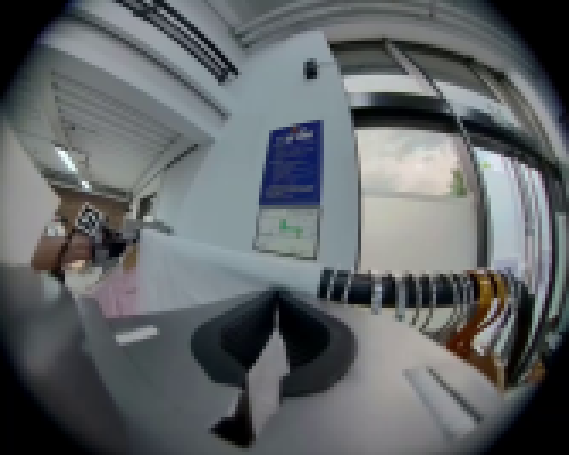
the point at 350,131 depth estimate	19.8 in
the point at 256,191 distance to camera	26.4 in
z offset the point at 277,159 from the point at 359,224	7.1 in
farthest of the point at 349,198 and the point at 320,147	the point at 320,147
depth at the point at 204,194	35.6 in
